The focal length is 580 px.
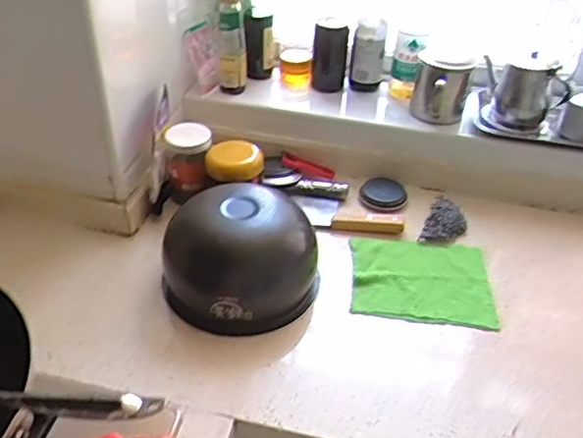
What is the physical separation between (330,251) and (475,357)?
269 millimetres

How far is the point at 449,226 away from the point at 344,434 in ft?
1.370

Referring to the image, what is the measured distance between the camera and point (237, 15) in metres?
1.000

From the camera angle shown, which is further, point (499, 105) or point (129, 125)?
point (499, 105)

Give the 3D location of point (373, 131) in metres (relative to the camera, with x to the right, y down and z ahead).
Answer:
(0.142, -0.152, 1.002)

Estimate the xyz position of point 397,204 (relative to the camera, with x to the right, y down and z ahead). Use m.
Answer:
(0.181, -0.024, 0.982)

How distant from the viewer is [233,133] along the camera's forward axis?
1087mm

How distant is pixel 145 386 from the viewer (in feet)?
2.278

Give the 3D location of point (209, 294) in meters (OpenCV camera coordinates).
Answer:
(-0.107, 0.098, 0.752)

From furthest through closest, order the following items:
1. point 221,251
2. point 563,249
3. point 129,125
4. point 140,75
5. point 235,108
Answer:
point 140,75 → point 235,108 → point 563,249 → point 129,125 → point 221,251

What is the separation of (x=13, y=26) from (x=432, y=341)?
0.712m

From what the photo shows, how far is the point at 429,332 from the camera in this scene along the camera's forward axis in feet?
2.586

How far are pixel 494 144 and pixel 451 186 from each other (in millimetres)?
99

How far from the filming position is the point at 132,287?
2.748 ft

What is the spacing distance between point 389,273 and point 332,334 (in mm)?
146

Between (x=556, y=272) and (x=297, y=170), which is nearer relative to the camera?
(x=556, y=272)

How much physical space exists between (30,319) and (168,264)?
199 mm

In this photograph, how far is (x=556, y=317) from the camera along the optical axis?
825mm

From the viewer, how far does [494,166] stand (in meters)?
1.001

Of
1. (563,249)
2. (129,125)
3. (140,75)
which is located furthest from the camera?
(140,75)

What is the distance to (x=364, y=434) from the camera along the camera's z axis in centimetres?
66.4

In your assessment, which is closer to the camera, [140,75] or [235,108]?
[235,108]

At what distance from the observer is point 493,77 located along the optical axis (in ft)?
3.582
